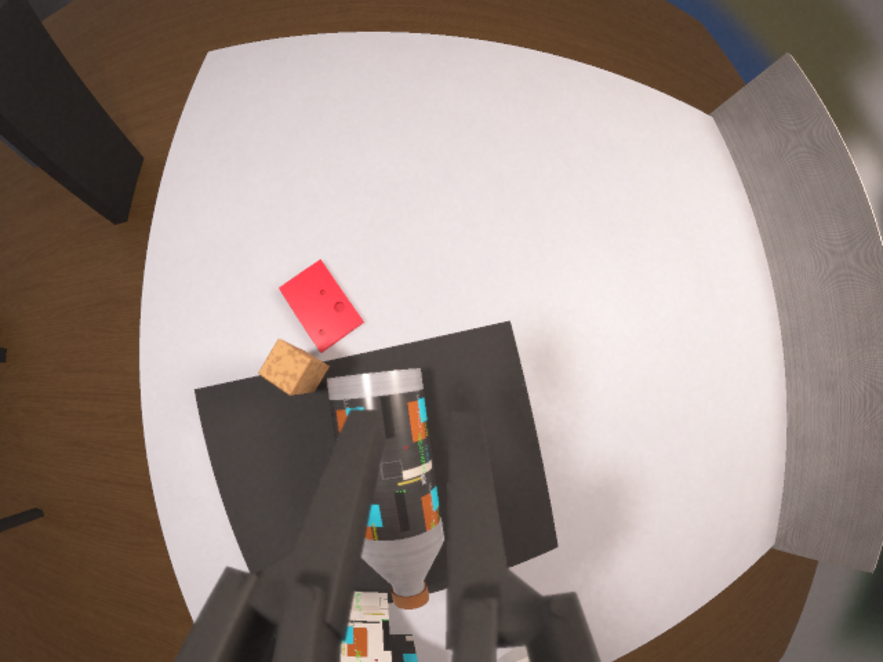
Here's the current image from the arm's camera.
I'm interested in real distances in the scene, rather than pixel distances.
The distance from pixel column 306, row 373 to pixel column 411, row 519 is 118 mm.
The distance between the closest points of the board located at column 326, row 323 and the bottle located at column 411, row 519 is 29 mm.
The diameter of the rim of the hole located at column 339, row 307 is 9 mm.
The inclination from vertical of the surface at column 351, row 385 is 63 degrees.
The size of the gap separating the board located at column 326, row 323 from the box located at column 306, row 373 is 6 mm.
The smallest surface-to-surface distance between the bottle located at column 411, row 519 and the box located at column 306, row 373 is 8 mm.
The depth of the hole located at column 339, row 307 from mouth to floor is 5 mm.
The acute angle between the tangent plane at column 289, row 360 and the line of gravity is 90 degrees.
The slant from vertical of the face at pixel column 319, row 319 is 90 degrees.
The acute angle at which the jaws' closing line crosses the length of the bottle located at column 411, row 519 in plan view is 82 degrees.
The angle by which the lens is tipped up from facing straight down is 14 degrees.
